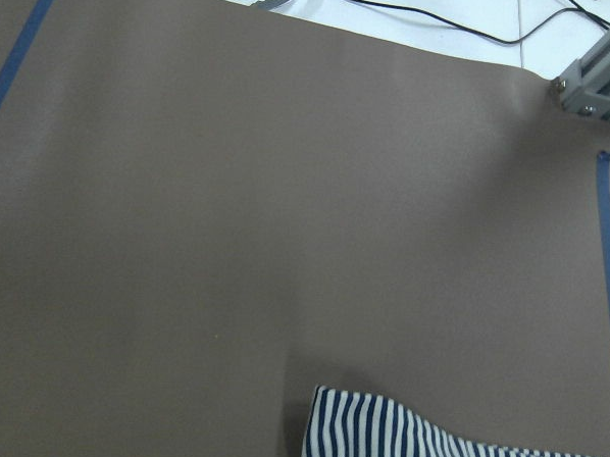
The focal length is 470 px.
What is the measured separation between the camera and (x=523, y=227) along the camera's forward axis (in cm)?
31.1

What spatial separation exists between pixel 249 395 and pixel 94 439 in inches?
2.97

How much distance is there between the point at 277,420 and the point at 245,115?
0.608 ft

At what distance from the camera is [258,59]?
327mm

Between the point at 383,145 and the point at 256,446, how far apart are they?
0.198 metres

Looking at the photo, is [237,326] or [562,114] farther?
[562,114]

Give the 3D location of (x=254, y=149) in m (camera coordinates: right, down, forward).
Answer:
(-0.032, -0.050, 0.300)

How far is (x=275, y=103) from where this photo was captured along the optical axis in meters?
0.316

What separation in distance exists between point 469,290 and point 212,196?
0.541ft

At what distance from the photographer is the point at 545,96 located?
358 mm

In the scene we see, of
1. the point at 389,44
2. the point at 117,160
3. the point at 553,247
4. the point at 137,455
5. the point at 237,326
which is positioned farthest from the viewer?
the point at 389,44

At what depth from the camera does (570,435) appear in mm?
264

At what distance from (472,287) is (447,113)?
0.416 feet

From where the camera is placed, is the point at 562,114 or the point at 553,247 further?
the point at 562,114

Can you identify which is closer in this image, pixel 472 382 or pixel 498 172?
pixel 472 382

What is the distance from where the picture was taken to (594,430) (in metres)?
0.267

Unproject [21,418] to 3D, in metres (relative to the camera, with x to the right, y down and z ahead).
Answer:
(-0.134, 0.090, 0.224)

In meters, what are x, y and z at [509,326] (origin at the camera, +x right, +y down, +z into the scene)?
(0.122, 0.059, 0.282)

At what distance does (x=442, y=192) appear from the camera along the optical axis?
311 millimetres

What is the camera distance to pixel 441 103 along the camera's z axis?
1.113ft

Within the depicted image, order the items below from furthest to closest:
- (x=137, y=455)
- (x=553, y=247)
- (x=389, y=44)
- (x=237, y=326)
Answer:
1. (x=389, y=44)
2. (x=553, y=247)
3. (x=237, y=326)
4. (x=137, y=455)

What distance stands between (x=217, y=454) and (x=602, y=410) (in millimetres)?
219

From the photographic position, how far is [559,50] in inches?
21.20
